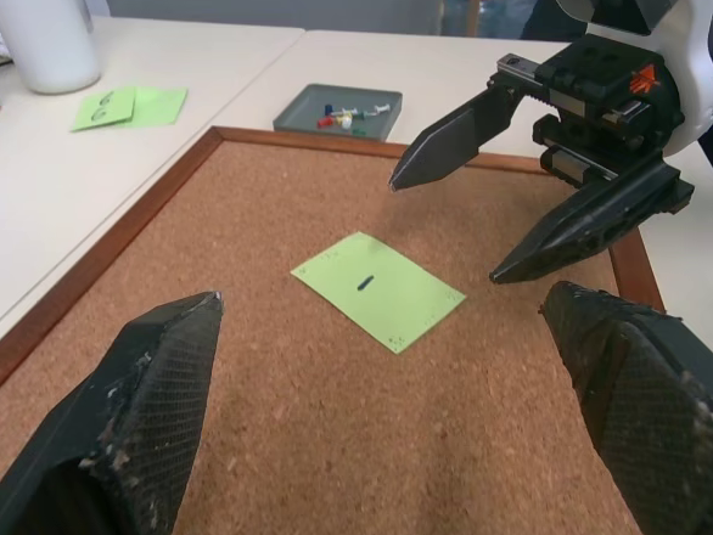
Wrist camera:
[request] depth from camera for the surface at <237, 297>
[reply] 9.2 inches
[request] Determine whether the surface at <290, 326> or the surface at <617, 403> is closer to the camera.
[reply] the surface at <617, 403>
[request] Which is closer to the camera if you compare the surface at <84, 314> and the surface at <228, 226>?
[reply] the surface at <84, 314>
